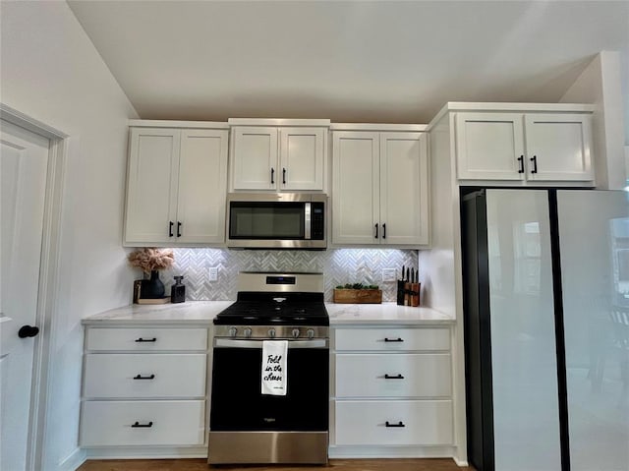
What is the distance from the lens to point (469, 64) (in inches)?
86.0

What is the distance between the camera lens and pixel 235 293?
106 inches

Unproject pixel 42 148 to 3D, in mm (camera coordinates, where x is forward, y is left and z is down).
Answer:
(1697, 1514, -482)

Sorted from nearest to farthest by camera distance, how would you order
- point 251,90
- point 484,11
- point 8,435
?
point 8,435, point 484,11, point 251,90

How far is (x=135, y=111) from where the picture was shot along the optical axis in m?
2.54

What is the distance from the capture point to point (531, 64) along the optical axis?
2188mm

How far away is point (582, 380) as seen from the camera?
1757 millimetres

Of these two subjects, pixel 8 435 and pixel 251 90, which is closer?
pixel 8 435

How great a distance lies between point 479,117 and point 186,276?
263cm

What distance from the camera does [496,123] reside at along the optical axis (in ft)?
7.01

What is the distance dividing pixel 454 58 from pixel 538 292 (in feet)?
5.42

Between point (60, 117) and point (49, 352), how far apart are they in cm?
132

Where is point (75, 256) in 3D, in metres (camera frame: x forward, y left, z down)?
(1.86, 1.46, 0.13)

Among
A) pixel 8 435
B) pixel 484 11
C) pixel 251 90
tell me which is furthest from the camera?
pixel 251 90

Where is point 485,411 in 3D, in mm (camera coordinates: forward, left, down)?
(1777, -995, 1026)

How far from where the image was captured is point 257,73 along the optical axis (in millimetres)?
2234

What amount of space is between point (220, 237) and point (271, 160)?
74 cm

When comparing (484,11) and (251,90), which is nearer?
(484,11)

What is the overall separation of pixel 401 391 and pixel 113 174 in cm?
255

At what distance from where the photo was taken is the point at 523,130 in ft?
7.02

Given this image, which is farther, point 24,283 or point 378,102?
point 378,102

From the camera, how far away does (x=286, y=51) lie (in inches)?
82.3

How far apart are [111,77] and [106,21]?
42 cm
